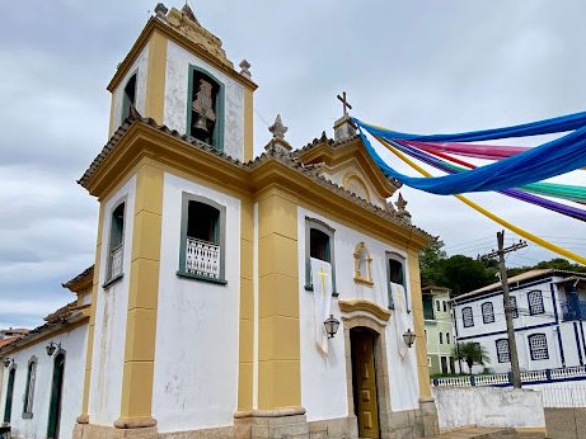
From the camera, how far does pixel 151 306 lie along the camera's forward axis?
7.16 metres

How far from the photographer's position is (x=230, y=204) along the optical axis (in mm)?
8973

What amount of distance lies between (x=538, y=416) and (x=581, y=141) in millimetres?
9607

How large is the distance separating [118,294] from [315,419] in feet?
13.9

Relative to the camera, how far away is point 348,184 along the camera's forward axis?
11.8 m

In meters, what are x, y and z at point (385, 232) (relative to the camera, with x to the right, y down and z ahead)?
(2.46, 0.35, 11.90)

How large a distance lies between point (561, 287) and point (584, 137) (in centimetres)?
2556

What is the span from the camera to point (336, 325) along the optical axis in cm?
897

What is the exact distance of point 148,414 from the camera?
22.1 ft

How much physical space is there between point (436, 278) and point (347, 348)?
34594mm

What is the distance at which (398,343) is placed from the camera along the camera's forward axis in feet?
36.6

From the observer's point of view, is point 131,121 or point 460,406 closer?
point 131,121

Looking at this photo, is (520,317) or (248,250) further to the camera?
(520,317)

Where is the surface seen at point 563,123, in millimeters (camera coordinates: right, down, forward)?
(3665, -1300, 6005)

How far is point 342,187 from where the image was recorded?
448 inches

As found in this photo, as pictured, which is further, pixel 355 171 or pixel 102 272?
pixel 355 171

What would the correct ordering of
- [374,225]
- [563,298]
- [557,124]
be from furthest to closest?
[563,298] > [374,225] > [557,124]

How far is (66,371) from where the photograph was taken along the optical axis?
10.6 metres

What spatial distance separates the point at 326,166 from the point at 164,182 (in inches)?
171

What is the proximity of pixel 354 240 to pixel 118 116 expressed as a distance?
6.04 m

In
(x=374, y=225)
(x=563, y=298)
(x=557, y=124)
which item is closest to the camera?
(x=557, y=124)

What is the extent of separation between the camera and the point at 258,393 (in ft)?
26.2

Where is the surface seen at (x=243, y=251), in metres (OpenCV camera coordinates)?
(-0.96, 0.63, 8.85)
